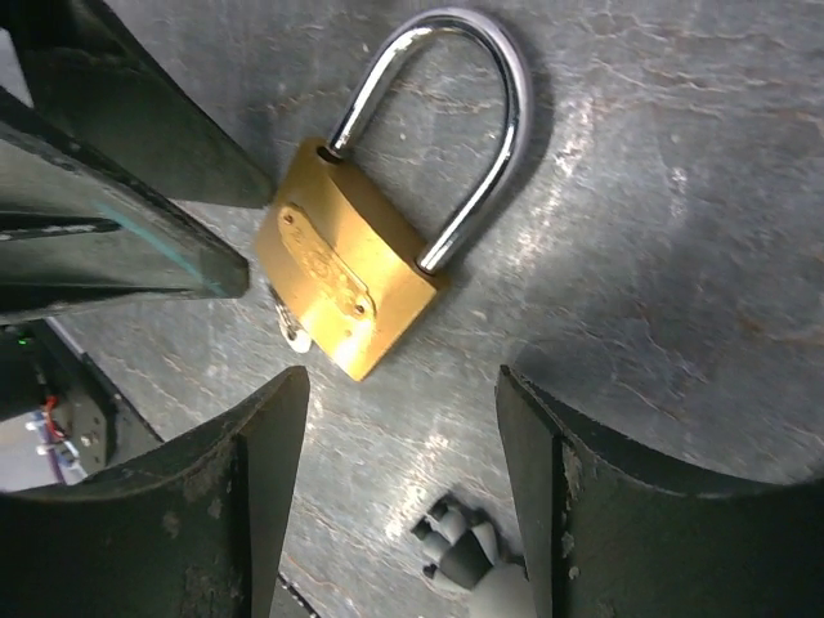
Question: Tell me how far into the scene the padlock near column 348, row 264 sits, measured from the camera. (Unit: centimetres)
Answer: 15.6 centimeters

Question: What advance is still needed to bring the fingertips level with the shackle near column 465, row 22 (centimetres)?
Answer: 6.1 centimeters

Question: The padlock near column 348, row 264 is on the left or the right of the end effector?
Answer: Left

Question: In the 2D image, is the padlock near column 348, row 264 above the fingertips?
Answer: Yes

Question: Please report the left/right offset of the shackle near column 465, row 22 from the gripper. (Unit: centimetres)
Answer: Right: 1.7 centimeters

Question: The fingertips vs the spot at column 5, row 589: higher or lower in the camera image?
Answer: Higher

